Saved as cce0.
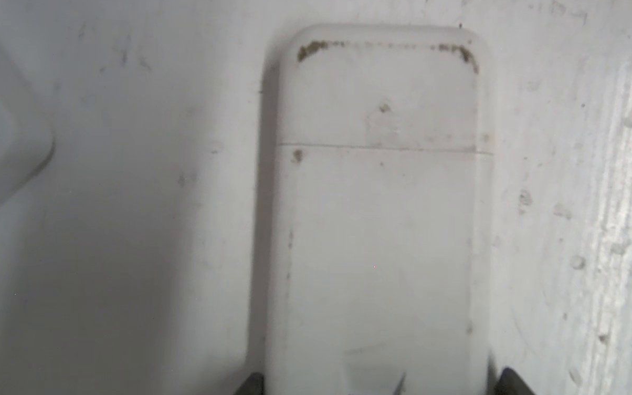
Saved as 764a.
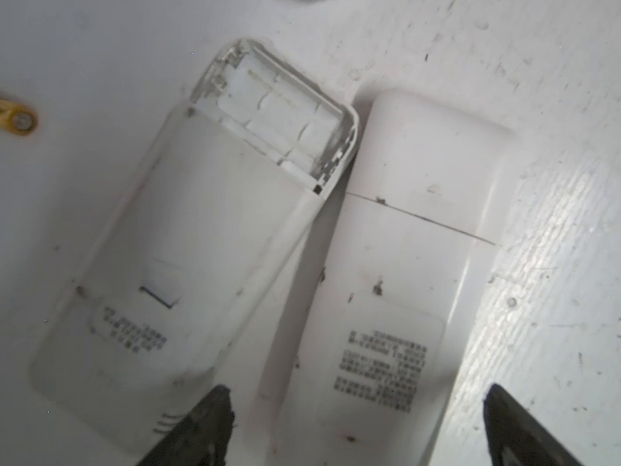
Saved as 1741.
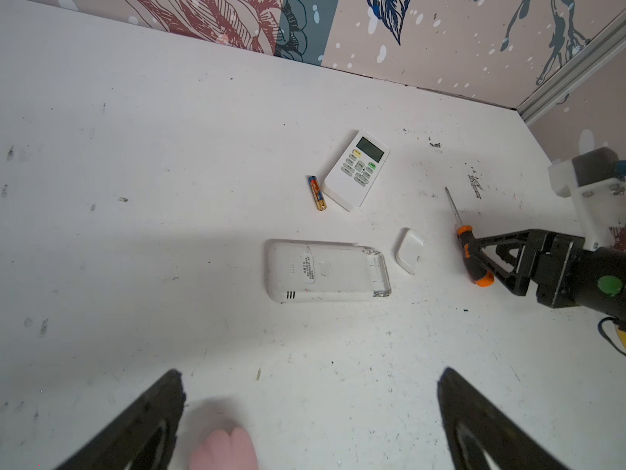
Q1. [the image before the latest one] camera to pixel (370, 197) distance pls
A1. about 9.4 cm

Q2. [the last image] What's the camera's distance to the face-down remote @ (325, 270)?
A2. about 26.4 cm

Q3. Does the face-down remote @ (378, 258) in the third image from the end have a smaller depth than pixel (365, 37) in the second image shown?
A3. yes

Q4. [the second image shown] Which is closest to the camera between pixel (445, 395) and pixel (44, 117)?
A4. pixel (445, 395)

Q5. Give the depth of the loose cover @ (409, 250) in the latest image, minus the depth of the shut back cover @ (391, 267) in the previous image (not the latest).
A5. 24.0 cm

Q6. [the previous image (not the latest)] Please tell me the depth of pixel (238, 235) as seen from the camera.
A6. about 10.1 cm

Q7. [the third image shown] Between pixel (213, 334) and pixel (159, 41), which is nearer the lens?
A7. pixel (213, 334)

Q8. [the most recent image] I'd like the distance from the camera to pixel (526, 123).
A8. about 68.1 cm

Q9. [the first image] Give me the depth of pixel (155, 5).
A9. about 11.2 cm

